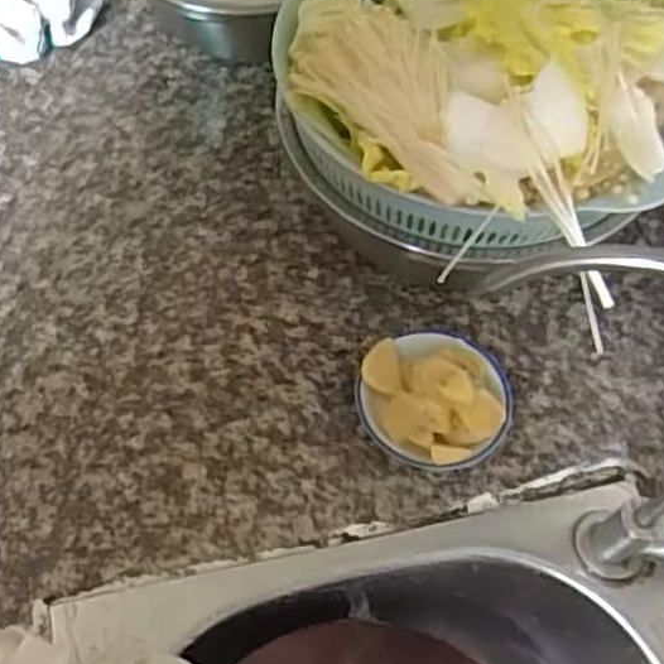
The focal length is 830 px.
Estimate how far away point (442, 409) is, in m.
0.515
